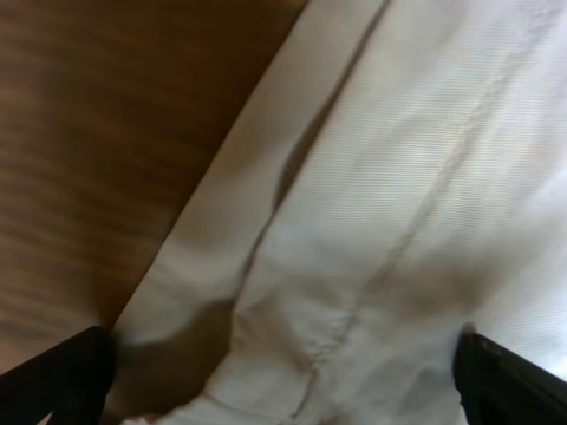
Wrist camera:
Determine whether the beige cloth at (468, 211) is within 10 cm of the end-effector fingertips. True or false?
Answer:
True
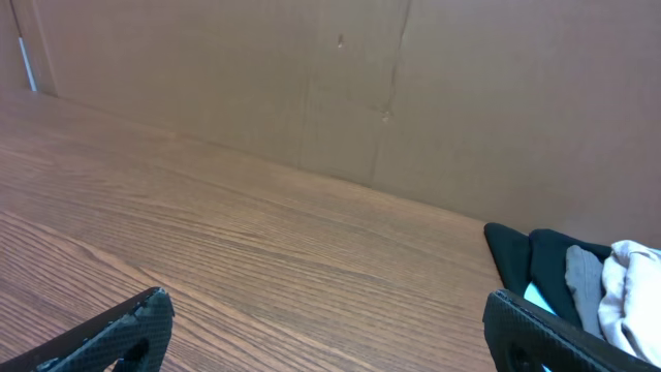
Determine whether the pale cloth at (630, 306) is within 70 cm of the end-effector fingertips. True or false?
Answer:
True
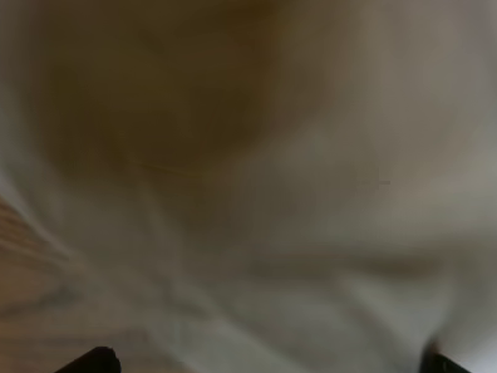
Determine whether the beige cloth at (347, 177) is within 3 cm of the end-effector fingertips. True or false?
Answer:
False
